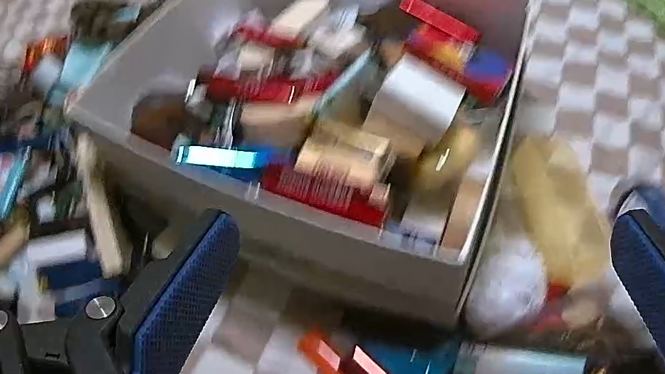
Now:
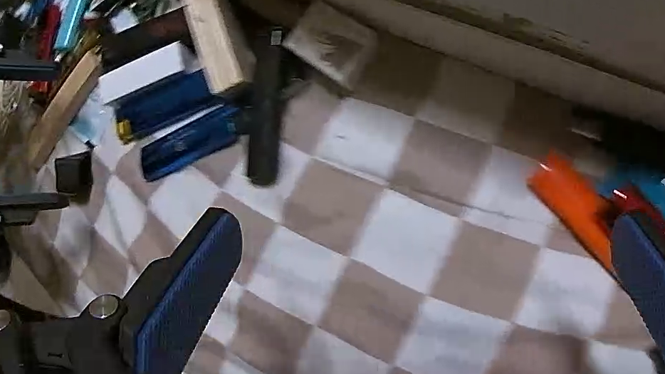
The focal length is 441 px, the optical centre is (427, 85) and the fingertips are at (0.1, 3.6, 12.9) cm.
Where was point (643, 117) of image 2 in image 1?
[374, 306]
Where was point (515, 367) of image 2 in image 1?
out of view
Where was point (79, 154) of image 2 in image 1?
[10, 296]
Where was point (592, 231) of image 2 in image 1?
out of view
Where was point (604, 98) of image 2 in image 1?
[343, 295]
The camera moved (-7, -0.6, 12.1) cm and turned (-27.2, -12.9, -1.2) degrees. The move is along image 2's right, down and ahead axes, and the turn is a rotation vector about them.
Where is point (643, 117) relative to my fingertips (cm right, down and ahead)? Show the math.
In image 1: (374, 306)
Lens distortion: too large to triangulate
Depth by eye ≈ 17.9 cm
Right of the camera ≈ 9.6 cm
Down from the camera ≈ 1.4 cm
Offset = (right, down, depth) - fingertips = (9.6, 1.4, 17.9) - (0.1, 3.6, 12.9) = (9.5, -2.2, 5.0) cm
Would the fingertips close on that exact spot? no
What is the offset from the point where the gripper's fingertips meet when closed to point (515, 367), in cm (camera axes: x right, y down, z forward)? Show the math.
In image 1: out of view, so can't triangulate
Depth by eye ≈ 16.2 cm
Right of the camera ≈ 3.9 cm
Down from the camera ≈ 12.3 cm
Offset = (right, down, depth) - fingertips = (3.9, 12.3, 16.2) - (0.1, 3.6, 12.9) = (3.8, 8.7, 3.3) cm
Would the fingertips close on that exact spot? no
